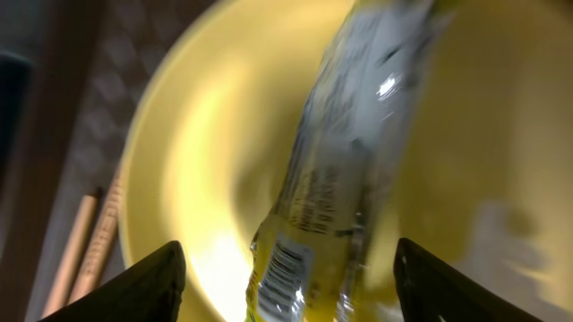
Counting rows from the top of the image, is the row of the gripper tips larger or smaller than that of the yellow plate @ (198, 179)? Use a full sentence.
The row number is larger for the gripper tips.
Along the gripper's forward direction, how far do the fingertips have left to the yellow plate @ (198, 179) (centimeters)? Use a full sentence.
Ignoring sideways offset, the yellow plate @ (198, 179) is ahead of the fingertips along the gripper's pointing direction by 3.4cm.
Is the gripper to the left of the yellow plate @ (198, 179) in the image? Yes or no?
No
